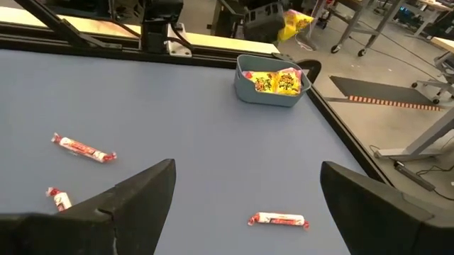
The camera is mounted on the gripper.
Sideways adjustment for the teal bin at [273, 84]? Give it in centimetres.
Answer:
8.4 cm right, more or less.
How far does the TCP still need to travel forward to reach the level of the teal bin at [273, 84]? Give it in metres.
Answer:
0.394 m in the pointing direction.
